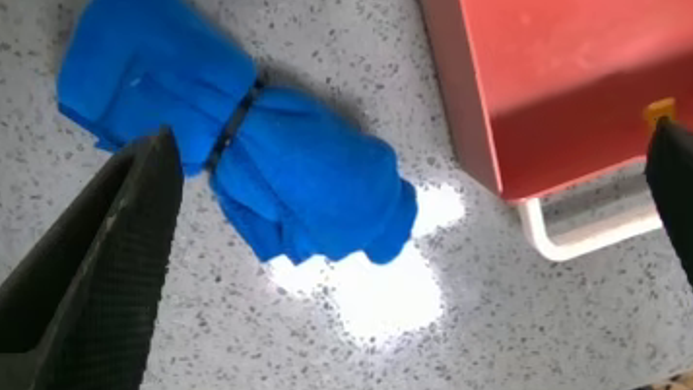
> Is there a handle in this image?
yep
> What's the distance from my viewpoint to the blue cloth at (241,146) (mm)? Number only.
262
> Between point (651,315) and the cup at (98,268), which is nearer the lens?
no cup in this image
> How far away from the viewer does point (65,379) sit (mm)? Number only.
75
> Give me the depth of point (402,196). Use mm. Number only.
282
